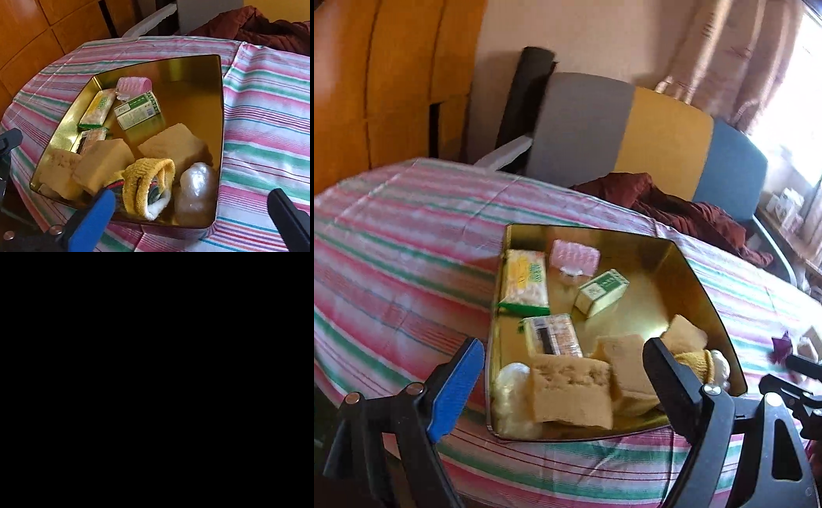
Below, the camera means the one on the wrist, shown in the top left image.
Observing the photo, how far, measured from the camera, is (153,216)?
0.170 meters

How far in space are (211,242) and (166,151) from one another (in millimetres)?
113

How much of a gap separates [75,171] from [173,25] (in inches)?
41.19

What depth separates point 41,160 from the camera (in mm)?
274

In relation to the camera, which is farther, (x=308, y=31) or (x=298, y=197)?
(x=308, y=31)

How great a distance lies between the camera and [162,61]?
345 mm

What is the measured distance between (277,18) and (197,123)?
793mm

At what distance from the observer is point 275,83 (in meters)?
0.290

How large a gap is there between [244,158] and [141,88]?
0.213m

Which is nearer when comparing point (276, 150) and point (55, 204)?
point (276, 150)

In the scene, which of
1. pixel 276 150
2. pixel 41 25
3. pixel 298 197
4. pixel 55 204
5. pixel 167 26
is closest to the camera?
pixel 298 197

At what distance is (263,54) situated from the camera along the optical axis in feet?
1.171

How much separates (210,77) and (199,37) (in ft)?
0.764

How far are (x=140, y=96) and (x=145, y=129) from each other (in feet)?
0.189

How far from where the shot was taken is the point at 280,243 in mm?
139

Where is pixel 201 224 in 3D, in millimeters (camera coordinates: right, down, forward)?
(41, 94, 161)

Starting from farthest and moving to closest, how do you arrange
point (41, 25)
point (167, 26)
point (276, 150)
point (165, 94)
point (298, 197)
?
point (167, 26) → point (41, 25) → point (165, 94) → point (276, 150) → point (298, 197)

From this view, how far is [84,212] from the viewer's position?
0.086 m

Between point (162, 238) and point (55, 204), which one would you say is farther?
point (55, 204)

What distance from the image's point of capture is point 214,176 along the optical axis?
174 mm

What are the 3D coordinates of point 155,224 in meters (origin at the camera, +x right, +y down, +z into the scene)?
(-0.002, 0.084, 0.150)

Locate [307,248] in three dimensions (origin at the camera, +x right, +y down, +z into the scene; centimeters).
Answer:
(5.9, 5.0, 4.7)

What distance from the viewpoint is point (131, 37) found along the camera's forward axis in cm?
73.6
